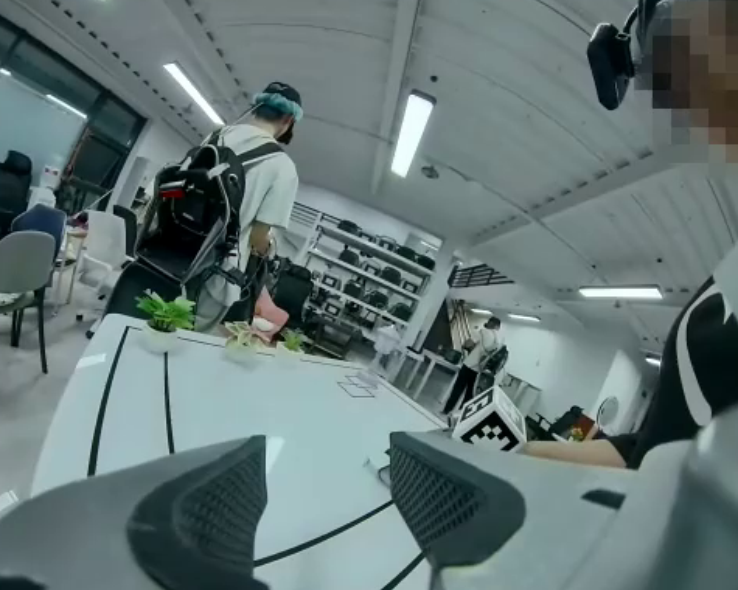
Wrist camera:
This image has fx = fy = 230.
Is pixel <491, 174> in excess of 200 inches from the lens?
No
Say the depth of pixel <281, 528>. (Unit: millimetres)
145 millimetres
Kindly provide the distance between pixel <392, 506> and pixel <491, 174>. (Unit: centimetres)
310.8 centimetres
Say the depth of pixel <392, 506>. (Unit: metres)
0.238 metres
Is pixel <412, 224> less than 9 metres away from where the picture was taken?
Yes
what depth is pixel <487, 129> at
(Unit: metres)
1.931 metres
